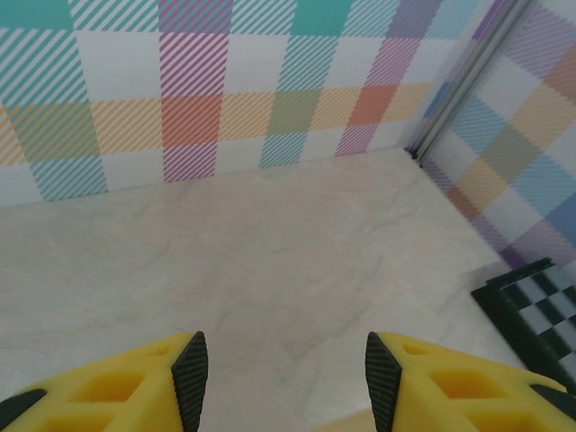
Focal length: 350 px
point (48,373) observed depth (centimeters): 38.6
point (329,263) observed depth (centimeters): 57.2
point (346,305) observed depth (centimeters): 53.0
point (321,36) observed depth (centimeters): 51.4
point (551,301) observed depth (centimeters): 57.5
point (408,373) observed depth (centimeters): 6.7
